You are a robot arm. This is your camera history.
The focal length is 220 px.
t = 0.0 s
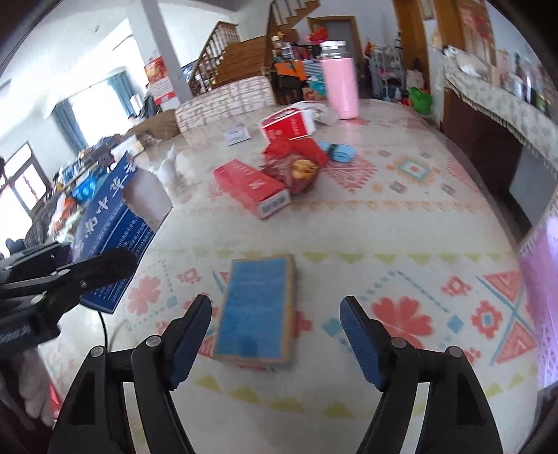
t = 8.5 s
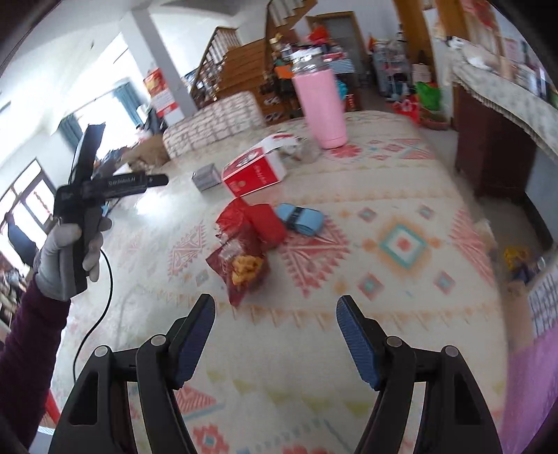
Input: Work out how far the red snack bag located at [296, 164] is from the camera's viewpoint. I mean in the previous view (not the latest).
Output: 0.229 m.
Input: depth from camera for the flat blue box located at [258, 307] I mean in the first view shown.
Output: 0.146 m.
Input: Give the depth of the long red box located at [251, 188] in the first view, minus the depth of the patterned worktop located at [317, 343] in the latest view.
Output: 0.085 m.
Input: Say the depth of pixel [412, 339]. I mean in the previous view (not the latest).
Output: 0.115 m.
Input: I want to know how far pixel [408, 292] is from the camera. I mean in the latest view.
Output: 0.153 m.
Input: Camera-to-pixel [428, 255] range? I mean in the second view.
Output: 0.166 m.
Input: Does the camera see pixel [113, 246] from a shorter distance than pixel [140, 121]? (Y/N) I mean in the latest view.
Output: Y.
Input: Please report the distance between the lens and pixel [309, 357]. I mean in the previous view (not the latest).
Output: 0.130 m.
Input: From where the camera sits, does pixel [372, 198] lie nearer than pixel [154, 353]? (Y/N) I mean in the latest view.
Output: N.
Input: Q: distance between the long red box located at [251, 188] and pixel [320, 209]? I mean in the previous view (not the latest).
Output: 0.081 m.
